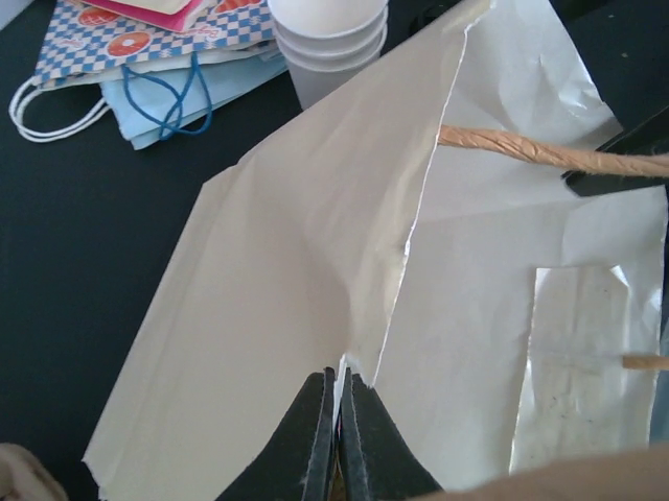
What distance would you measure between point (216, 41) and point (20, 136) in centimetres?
23.9

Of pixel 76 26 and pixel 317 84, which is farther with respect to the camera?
pixel 76 26

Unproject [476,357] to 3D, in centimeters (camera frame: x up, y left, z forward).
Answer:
(-7.3, -9.8, 28.4)

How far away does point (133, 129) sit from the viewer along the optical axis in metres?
0.41

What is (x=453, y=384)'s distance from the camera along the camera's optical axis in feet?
0.91

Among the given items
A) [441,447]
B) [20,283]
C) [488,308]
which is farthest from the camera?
[20,283]

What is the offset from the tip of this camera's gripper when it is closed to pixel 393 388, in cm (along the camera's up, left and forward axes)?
(-5.7, -3.8, 17.7)

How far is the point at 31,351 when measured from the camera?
1.170 feet

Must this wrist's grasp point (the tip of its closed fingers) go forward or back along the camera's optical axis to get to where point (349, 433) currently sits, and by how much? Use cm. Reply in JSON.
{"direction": "back", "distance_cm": 3.0}

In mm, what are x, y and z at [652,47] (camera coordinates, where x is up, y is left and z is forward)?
(222, -341, 437)

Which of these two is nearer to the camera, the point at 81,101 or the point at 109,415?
the point at 109,415

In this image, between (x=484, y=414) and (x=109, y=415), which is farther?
(x=109, y=415)

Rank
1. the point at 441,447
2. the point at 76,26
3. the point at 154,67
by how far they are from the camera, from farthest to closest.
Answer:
1. the point at 76,26
2. the point at 154,67
3. the point at 441,447

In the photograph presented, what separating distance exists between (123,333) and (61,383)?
64 millimetres

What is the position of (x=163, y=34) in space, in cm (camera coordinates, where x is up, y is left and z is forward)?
(22.9, 18.1, 42.6)

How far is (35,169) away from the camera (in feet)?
1.38

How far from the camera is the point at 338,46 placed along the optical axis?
0.29 metres

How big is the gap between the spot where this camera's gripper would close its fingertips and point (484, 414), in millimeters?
217

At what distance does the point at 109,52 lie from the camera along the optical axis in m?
0.42

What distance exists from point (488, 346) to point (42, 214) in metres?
0.43

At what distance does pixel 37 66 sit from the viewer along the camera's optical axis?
1.410 feet

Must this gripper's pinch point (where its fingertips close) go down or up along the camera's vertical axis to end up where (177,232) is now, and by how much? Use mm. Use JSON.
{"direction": "up", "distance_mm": 53}

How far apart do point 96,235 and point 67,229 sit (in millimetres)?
32

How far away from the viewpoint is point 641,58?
0.43m

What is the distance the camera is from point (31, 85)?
1.507 feet

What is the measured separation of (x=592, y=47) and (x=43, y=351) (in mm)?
625

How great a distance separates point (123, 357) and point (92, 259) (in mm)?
101
